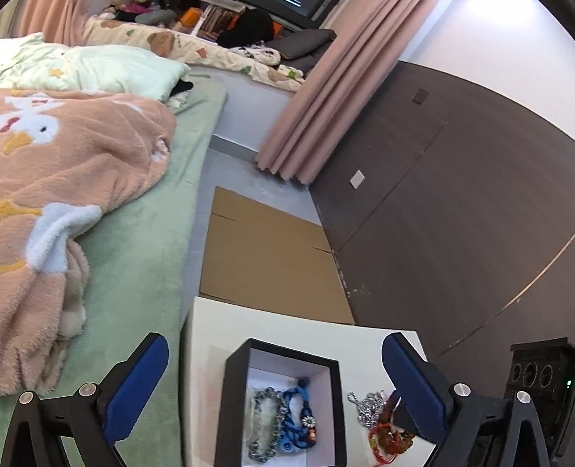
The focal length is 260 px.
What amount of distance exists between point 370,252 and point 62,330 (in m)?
1.166

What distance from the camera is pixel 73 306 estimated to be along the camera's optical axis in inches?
6.73

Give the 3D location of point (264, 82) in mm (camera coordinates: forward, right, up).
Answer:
(1383, -128, 935)

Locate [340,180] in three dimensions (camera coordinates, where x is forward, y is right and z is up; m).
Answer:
(1.567, 0.330, 0.332)

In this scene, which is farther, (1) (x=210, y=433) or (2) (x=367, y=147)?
(2) (x=367, y=147)

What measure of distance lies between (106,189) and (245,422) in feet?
1.038

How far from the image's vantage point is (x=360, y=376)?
0.317 meters

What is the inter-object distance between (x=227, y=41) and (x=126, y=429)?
186.5cm

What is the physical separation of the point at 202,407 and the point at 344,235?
49.27 inches

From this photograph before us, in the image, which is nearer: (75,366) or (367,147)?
(75,366)

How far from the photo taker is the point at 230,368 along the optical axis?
0.714ft

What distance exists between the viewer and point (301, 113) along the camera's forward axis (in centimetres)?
141.2

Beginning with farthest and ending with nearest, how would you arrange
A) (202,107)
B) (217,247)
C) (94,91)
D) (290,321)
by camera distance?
(217,247) > (202,107) > (94,91) > (290,321)

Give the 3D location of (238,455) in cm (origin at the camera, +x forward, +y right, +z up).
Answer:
(12.7, -3.2, -15.3)

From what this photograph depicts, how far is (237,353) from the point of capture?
21.7cm

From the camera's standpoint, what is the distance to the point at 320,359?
234 mm

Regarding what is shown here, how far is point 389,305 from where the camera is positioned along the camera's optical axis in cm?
96.1

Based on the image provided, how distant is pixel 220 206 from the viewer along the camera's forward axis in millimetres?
1208

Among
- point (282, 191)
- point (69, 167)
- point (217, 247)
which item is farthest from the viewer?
point (282, 191)

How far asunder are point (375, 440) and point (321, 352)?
14.9 centimetres

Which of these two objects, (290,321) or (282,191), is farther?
(282,191)

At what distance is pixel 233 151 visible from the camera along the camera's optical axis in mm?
1665

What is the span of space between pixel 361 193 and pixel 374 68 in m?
0.810
